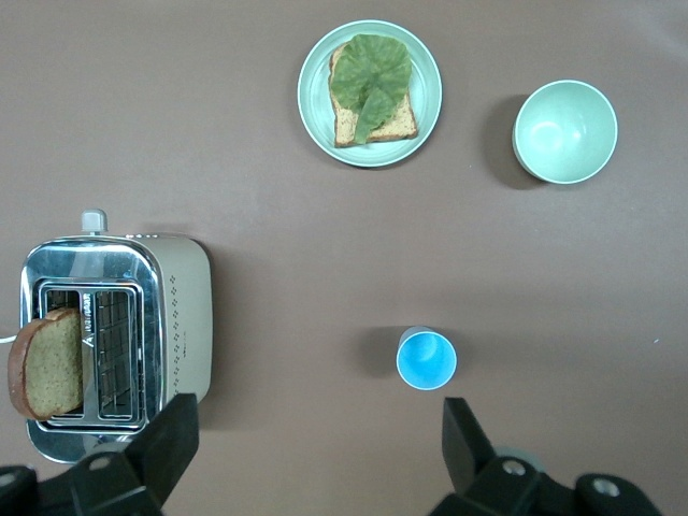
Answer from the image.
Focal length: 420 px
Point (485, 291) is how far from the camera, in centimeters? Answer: 61.7
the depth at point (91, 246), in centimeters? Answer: 43.7
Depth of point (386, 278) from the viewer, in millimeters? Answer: 616
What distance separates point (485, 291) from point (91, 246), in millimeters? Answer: 511
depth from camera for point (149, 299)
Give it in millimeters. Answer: 439
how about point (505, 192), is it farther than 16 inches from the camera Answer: yep
